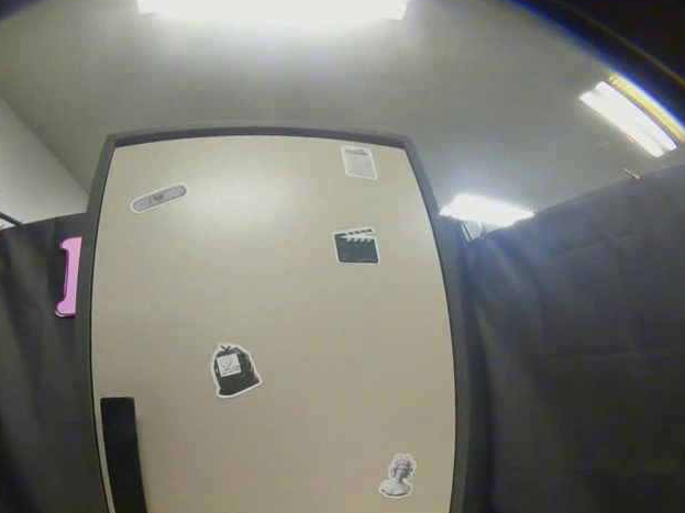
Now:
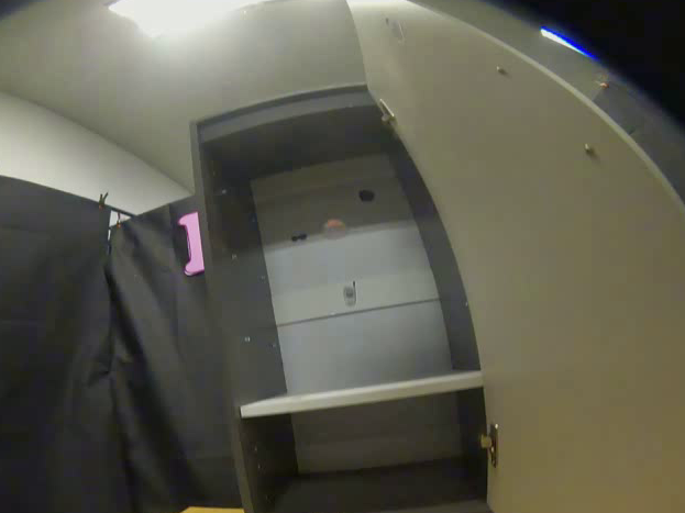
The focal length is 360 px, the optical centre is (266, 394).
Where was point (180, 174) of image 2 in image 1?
[83, 175]
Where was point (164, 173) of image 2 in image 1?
[66, 167]
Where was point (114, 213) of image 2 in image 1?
out of view
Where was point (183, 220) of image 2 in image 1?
[66, 243]
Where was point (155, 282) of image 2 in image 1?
[20, 320]
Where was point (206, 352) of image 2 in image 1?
[65, 418]
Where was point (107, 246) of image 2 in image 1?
out of view
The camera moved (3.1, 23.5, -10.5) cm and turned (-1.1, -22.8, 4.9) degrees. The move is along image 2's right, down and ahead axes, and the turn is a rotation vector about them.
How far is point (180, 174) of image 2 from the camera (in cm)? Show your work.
Match in image 1: (83, 175)
Lens distortion: too large to triangulate
Depth by eye ≈ 248.9 cm
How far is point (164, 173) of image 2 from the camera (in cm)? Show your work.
Match in image 1: (66, 167)
Lens distortion: too large to triangulate
Depth by eye ≈ 238.9 cm
